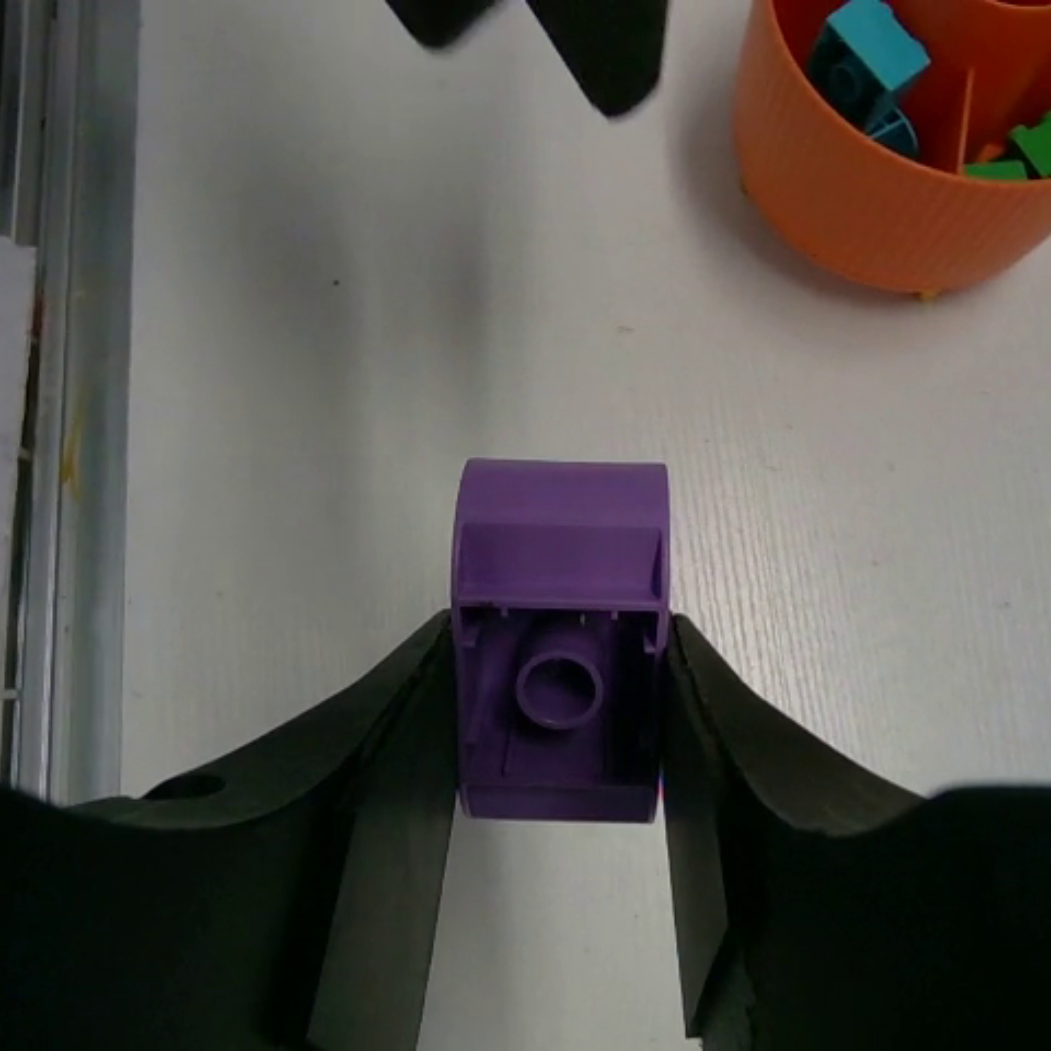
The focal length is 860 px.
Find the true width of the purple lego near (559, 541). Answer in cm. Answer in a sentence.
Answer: The real width of the purple lego near (559, 541) is roughly 3.2 centimetres.
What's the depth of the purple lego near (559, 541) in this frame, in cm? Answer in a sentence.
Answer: Seen from the camera, the purple lego near (559, 541) lies at a depth of 12.4 centimetres.
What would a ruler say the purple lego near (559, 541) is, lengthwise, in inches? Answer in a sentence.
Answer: The span of the purple lego near (559, 541) along its longest direction is 2.2 inches.
